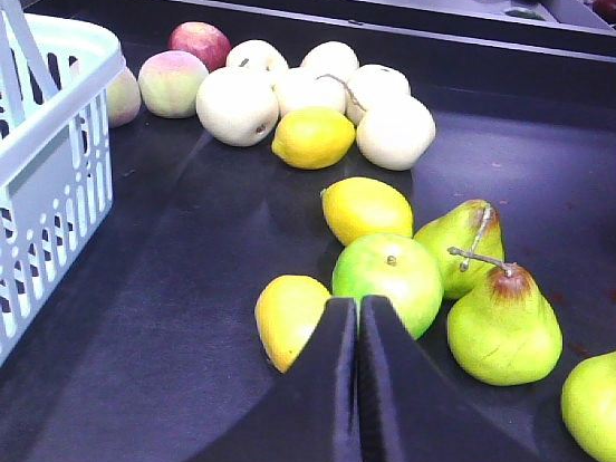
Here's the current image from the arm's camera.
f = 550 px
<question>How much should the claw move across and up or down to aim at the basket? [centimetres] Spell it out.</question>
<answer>left: twenty-three centimetres, up: two centimetres</answer>
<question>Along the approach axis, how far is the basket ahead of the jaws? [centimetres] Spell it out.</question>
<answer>thirty-five centimetres</answer>
